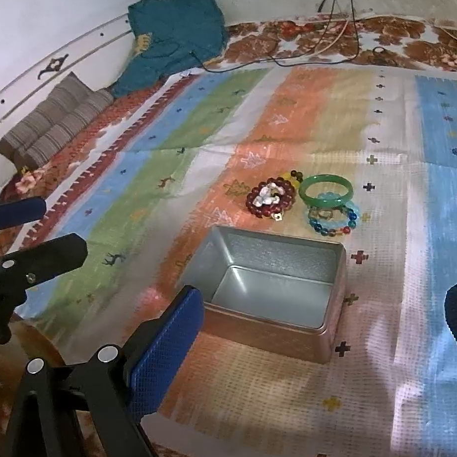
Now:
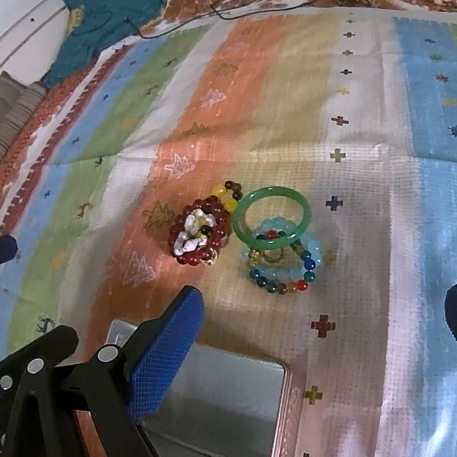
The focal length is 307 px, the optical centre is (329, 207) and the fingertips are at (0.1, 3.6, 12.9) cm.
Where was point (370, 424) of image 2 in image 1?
[394, 315]
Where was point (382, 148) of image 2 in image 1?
[403, 156]
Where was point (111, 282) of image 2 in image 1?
[195, 225]
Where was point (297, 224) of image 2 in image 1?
[343, 195]
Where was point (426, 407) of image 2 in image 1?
[435, 310]
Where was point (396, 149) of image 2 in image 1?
[412, 158]
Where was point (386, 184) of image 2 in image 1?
[405, 178]
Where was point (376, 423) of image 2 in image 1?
[398, 315]
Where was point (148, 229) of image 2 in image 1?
[228, 195]
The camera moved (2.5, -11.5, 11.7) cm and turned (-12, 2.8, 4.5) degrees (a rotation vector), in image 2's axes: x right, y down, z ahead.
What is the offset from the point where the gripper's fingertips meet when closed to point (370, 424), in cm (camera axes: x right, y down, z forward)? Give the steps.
In image 1: (394, 315)
Lens distortion: too large to triangulate
Estimated depth: about 17.9 cm
Right of the camera: about 3.0 cm
Down from the camera: about 15.6 cm
Offset = (right, down, depth) - fingertips = (3.0, 15.6, 17.9) - (0.1, 3.6, 12.9) = (2.9, 12.0, 5.0) cm
Would closing now pinch that exact spot? no
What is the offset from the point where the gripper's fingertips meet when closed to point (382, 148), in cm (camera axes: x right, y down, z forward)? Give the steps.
In image 1: (403, 156)
Lens distortion: small
Corrected for the turn = (403, 156) rotated by (12, -2.8, -4.5) degrees = (384, 82)
Parallax in y = 82 - 148 = -66 px
Pixels from centre = 82 - 207 = -125 px
Depth = (focal length * move down - pixels from centre * move ahead) / parallax = (307 * (-11.5) - (-125) * 11.7) / (-66) = (-3530.5 - (-1462.5)) / (-66) = -2068 / (-66) = 31.3 cm
Right of the camera: about 5.6 cm
Down from the camera: about -6.2 cm
Offset = (right, down, depth) - fingertips = (5.6, -6.2, 31.3) - (0.1, 3.6, 12.9) = (5.5, -9.8, 18.4) cm
Would closing now pinch that exact spot? no
